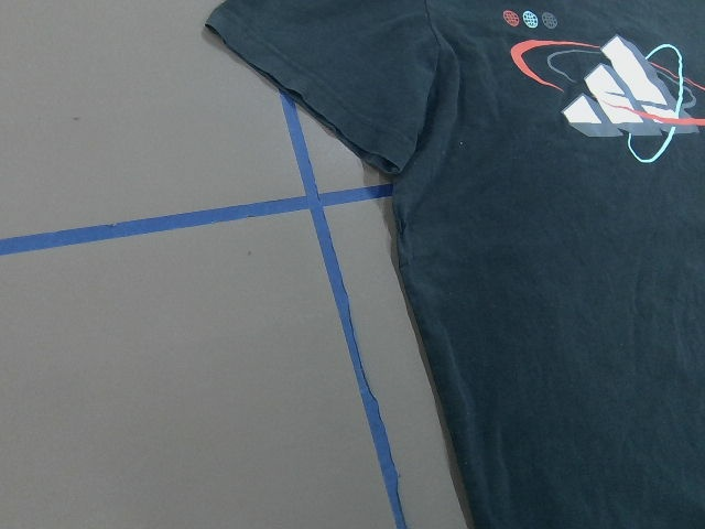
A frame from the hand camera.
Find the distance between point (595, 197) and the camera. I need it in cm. It's roughly 44.4 centimetres from the lens.
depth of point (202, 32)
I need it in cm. It's about 37.7 centimetres away.
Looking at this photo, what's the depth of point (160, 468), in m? The camera is 0.289 metres from point (160, 468).
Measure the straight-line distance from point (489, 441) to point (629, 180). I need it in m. Approximately 0.277 metres.
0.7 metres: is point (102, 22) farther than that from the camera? No.
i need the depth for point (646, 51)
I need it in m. 0.526 metres.
